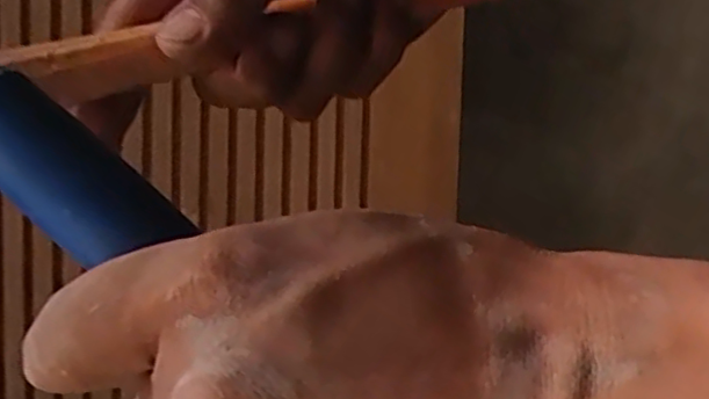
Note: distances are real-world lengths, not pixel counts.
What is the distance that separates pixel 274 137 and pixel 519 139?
0.871 m

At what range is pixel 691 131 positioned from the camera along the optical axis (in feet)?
3.975

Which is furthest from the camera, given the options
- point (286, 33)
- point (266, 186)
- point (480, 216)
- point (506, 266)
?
point (480, 216)

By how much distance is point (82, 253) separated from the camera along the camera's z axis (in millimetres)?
263

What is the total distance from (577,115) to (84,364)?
1.094 meters

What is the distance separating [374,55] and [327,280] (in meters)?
0.145

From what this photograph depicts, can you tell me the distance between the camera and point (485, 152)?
111.9cm

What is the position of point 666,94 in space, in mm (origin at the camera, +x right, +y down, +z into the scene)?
(525, -178, 1194)

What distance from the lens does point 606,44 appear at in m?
1.154

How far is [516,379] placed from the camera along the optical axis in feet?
0.522

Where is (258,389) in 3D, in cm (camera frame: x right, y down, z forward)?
(-1.9, 3.9, 15.0)

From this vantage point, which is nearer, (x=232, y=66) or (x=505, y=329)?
(x=505, y=329)

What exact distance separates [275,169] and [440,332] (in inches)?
6.89

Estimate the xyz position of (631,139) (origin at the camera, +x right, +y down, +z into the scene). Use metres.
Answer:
(0.468, -0.102, 1.199)

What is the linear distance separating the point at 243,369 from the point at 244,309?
1.2cm

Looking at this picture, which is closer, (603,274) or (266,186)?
(603,274)

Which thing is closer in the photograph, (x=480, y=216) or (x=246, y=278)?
(x=246, y=278)

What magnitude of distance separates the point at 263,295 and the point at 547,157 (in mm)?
1063

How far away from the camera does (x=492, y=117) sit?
3.633ft

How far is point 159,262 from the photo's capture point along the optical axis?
16.6cm

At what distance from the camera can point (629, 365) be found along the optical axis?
15.5 cm

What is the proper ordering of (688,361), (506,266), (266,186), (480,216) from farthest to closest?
(480,216) > (266,186) > (506,266) > (688,361)

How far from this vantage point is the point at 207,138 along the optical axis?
29.5cm
